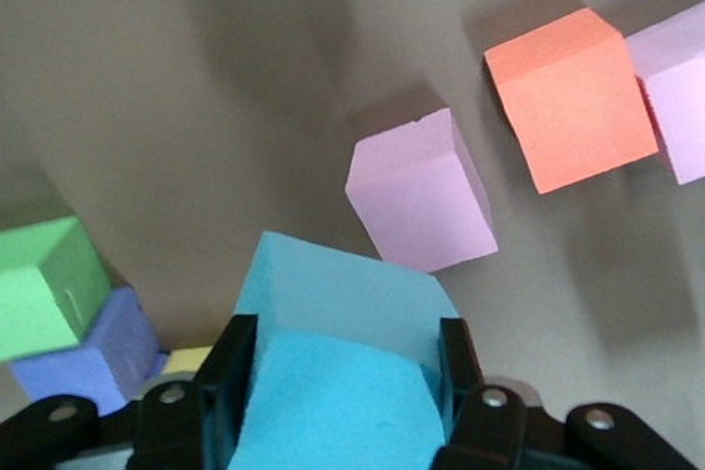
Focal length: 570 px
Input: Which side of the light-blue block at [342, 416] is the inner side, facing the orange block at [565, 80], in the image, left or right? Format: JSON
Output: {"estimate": "right"}
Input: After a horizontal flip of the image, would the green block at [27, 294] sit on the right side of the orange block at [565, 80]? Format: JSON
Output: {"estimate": "yes"}
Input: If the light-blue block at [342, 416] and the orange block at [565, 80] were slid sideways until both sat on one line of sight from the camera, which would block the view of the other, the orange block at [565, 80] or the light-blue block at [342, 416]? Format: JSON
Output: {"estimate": "the light-blue block"}
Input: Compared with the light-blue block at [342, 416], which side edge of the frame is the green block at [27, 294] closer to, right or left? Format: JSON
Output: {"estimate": "left"}
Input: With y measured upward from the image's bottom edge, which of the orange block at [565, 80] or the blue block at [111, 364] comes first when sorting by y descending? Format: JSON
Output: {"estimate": "the orange block"}
